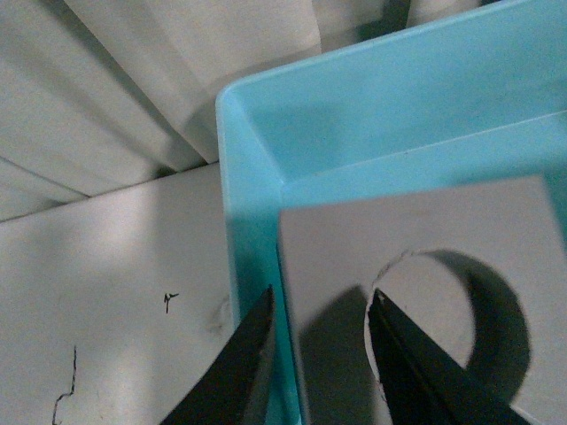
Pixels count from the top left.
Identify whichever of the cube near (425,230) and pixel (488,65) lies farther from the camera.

Pixel (488,65)

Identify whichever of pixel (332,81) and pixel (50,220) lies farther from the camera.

Pixel (50,220)

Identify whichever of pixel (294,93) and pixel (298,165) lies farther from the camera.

Pixel (298,165)

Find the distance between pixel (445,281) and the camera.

Around 10.9 centimetres

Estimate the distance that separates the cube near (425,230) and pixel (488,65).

Around 15.4 centimetres

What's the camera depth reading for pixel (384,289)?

Around 10.7 centimetres

